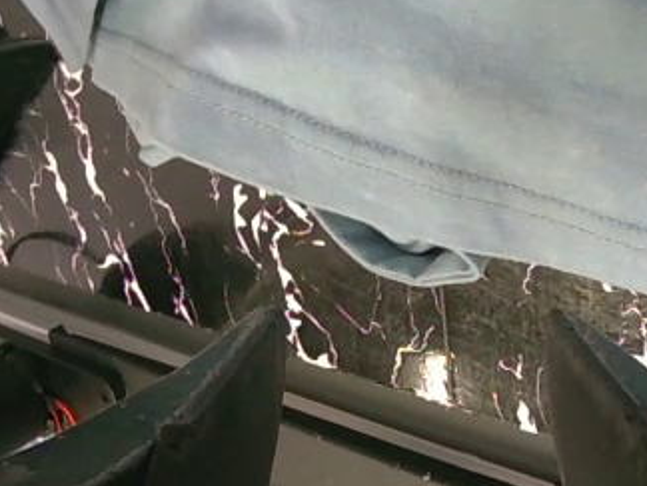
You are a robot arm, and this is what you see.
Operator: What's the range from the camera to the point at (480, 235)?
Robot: around 20.5 centimetres
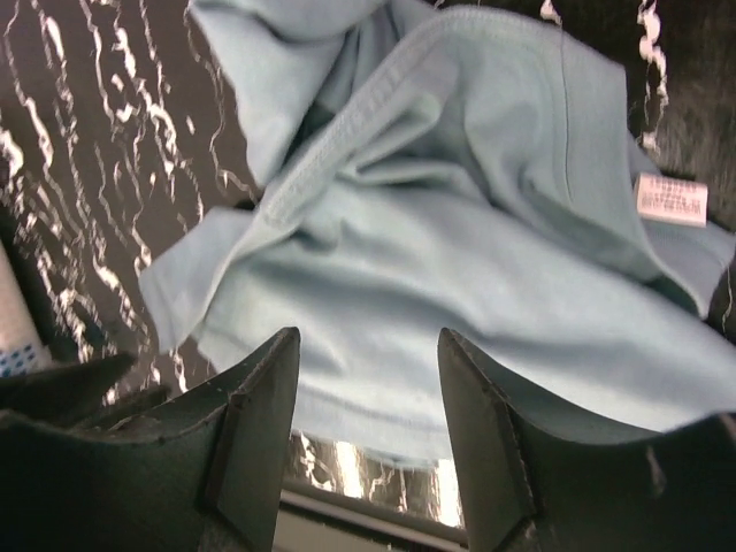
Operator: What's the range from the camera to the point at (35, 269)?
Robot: around 44.5 centimetres
